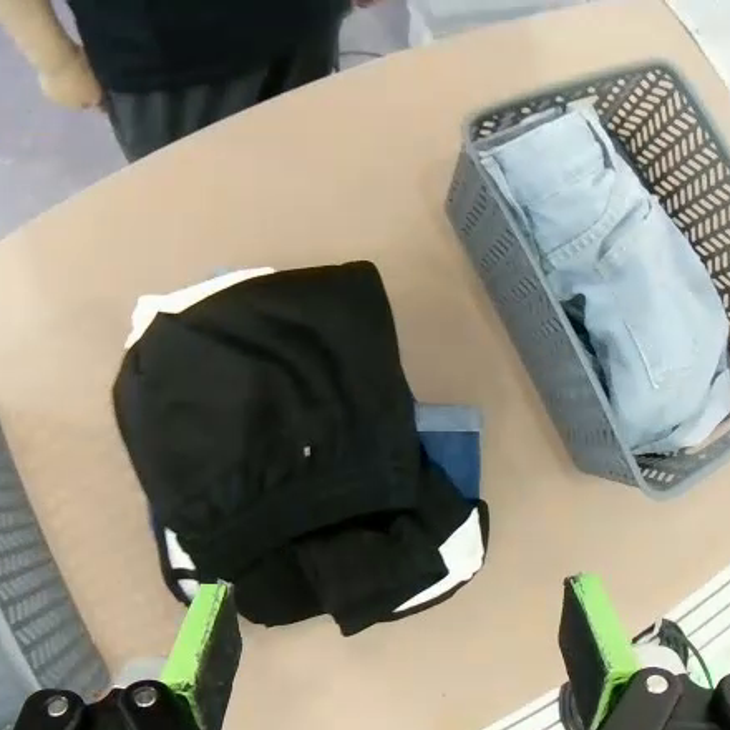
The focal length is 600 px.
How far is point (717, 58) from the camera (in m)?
1.487
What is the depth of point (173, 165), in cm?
48.6
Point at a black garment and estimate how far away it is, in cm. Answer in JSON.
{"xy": [148, 45], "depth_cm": 52.0}
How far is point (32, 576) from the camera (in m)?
0.402
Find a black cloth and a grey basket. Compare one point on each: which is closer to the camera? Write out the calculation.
Black cloth: at (266, 415), depth ≈ 36.6 cm
Grey basket: at (646, 107), depth ≈ 46.2 cm
Compare the depths: 36.6 < 46.2
Closer to the camera: black cloth
